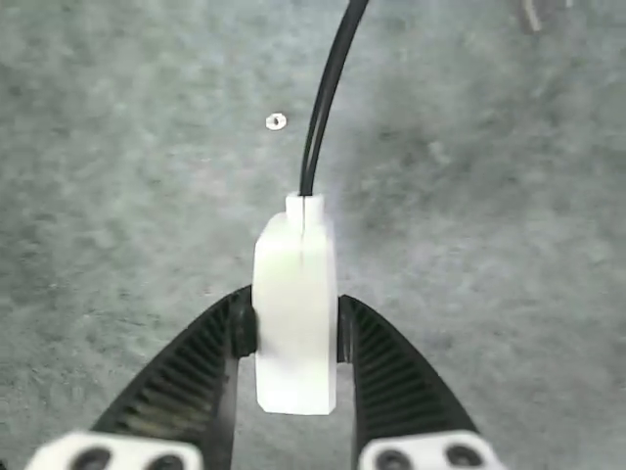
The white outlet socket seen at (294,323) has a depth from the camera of 12.4 cm.
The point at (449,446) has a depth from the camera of 7.7 cm.
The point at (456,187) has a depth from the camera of 17.0 cm.
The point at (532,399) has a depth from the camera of 20.5 cm.
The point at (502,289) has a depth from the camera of 18.6 cm.
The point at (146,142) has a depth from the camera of 16.9 cm.
